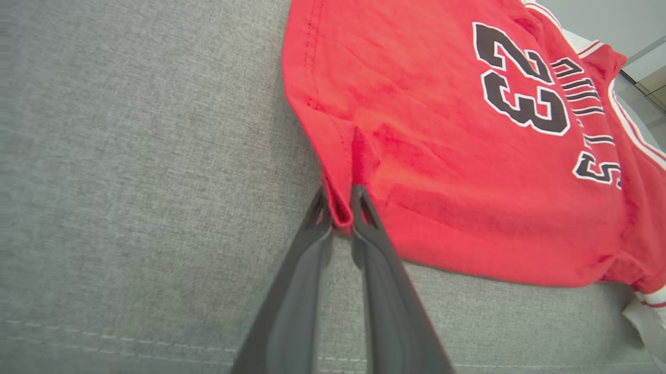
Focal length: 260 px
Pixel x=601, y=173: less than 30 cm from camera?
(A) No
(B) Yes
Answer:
(B)
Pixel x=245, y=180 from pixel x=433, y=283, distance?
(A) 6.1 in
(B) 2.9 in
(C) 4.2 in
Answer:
(C)
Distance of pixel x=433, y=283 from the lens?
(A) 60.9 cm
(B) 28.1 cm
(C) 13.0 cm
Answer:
(C)
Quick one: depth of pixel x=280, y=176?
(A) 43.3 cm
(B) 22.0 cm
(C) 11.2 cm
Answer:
(C)
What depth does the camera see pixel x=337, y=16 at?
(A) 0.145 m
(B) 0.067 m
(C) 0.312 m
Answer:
(A)
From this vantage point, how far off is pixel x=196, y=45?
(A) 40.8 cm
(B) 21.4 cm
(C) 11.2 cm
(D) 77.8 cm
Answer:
(C)
